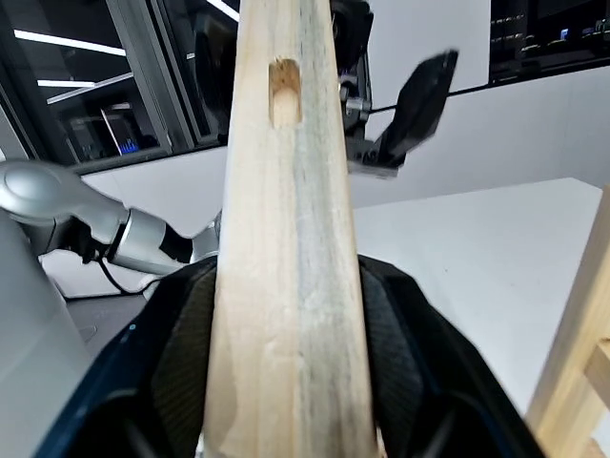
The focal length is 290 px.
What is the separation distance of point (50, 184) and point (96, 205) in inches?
1.74

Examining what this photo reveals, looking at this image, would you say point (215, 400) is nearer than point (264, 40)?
Yes

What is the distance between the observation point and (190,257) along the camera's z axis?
0.38 meters

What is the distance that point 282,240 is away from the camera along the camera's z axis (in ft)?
0.28

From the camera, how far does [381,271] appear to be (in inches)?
2.96

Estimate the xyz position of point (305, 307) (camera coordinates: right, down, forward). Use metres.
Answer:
(0.002, 0.016, 0.076)

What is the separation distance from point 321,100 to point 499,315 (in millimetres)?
420

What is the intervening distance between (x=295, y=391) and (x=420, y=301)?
0.04 metres

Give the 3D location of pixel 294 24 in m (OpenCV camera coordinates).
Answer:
(-0.001, -0.087, 0.114)

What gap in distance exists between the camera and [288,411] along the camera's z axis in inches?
2.67

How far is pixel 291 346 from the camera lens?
0.07m

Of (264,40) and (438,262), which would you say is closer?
(264,40)

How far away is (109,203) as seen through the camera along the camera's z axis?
13.33 inches

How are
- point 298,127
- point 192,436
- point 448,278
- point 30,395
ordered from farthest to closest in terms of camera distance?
point 448,278, point 30,395, point 298,127, point 192,436

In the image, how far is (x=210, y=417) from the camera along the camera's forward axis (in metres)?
0.07

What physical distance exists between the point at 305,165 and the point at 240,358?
6.0 centimetres

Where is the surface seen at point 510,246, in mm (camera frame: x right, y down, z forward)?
(387, 1, 525)

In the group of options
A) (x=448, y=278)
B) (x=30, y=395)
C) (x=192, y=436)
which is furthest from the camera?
(x=448, y=278)

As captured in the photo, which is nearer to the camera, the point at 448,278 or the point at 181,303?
the point at 181,303

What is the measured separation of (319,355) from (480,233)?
63.4cm

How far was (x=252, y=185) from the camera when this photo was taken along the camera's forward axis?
3.62 inches

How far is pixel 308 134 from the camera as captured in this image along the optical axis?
0.10 meters

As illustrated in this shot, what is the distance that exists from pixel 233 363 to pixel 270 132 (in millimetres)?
73
